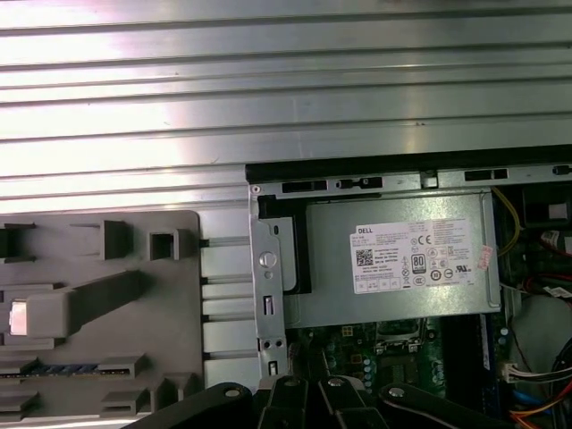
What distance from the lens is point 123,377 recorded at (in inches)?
13.49

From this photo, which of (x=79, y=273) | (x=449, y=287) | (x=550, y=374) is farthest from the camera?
(x=79, y=273)

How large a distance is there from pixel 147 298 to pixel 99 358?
79 millimetres

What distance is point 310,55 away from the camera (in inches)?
15.20

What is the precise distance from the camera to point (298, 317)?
0.22m

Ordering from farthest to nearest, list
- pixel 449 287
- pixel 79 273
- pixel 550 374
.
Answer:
pixel 79 273 → pixel 550 374 → pixel 449 287

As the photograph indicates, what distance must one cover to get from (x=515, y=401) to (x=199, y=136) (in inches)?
16.29

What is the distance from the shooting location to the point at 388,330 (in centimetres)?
35.8

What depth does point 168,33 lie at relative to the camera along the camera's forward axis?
384mm

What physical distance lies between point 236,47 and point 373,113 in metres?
0.17

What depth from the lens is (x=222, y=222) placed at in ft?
1.24

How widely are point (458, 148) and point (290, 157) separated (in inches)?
7.27

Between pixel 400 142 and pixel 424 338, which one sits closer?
pixel 424 338

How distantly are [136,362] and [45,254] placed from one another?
0.492 feet

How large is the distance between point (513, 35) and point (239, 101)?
0.31 m

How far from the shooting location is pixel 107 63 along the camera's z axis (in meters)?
0.38

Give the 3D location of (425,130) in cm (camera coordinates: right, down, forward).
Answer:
(15.5, -9.8, 38.6)

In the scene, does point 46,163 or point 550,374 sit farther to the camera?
point 46,163

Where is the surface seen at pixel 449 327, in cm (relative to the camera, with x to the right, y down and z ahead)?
(16.9, 11.1, 36.2)

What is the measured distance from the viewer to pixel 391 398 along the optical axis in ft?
0.33

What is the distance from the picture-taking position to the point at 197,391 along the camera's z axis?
369 millimetres

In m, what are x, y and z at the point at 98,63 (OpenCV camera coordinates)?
(-0.203, -0.170, 0.382)
